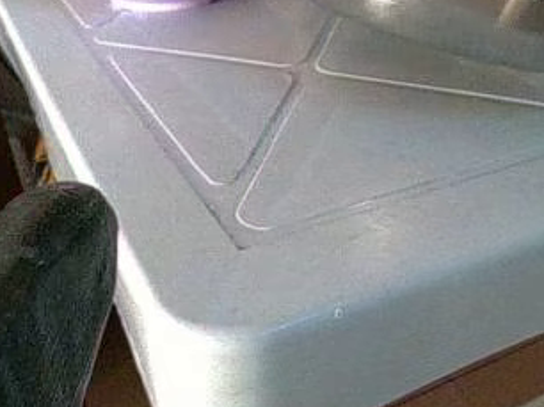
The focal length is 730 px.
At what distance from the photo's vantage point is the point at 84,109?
0.893 ft

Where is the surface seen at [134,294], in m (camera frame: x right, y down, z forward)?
(-0.036, 0.023, 0.189)

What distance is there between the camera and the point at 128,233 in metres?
0.20

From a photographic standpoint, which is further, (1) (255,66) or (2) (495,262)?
(1) (255,66)

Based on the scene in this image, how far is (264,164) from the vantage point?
227 millimetres

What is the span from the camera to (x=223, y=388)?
0.558 feet

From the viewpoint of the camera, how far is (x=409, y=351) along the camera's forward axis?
182mm

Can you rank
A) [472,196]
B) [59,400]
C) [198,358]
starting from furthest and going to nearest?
[472,196]
[198,358]
[59,400]

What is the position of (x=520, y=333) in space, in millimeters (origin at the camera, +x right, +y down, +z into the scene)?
(68, 36, 196)

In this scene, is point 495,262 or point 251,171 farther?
point 251,171

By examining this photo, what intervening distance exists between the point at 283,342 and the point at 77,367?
0.08 metres

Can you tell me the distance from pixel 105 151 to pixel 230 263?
0.261 ft

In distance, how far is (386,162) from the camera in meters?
0.22

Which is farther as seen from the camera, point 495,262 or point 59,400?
point 495,262

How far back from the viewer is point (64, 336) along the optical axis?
82 mm

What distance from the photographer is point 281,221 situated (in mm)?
199

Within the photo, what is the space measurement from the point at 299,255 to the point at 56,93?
0.484ft

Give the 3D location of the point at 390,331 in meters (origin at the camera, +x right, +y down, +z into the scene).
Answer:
(0.029, 0.031, 0.176)

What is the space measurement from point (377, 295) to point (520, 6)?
0.10 meters

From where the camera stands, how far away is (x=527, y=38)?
0.22m

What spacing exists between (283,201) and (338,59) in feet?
0.35

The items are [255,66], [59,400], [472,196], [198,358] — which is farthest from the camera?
[255,66]

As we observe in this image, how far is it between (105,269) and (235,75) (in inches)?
7.82
